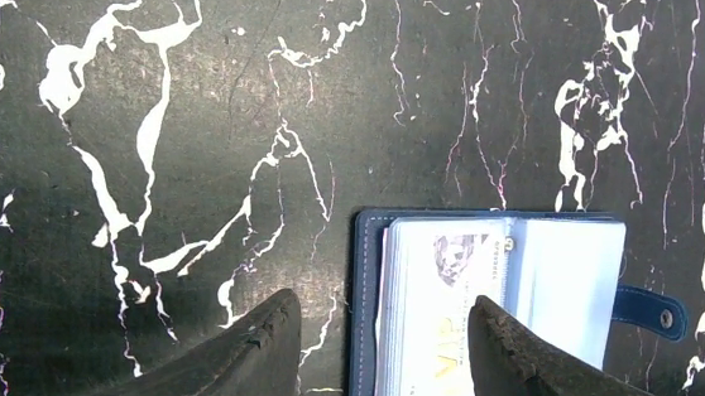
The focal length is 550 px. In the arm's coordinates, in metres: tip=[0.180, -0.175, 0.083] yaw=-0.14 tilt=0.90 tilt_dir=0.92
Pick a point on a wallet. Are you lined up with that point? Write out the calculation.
Wallet: at (536, 260)
Going straight down, the gripper lands at: (289, 267)
Offset right in the picture ~ 0.114 m
Offset up in the picture ~ -0.004 m
Picture right, in the arm's axes = (cos(yaw), sin(yaw)) = (cos(-0.14), sin(-0.14)) = (0.990, -0.140)
Picture up, in the arm's axes = (-sin(yaw), cos(yaw)) = (0.140, 0.990)
Move = offset right * picture right + offset up * picture up = 0.114 * (0.990, -0.140) + (-0.004) * (0.140, 0.990) = (0.112, -0.020) m
New position = tip + move = (0.180, -0.175) + (0.112, -0.020) = (0.292, -0.195) m
Length of the move = sqrt(0.112**2 + (-0.020)**2) = 0.114 m
Lined up (within 0.02 m)? 0.114 >= 0.02, so no
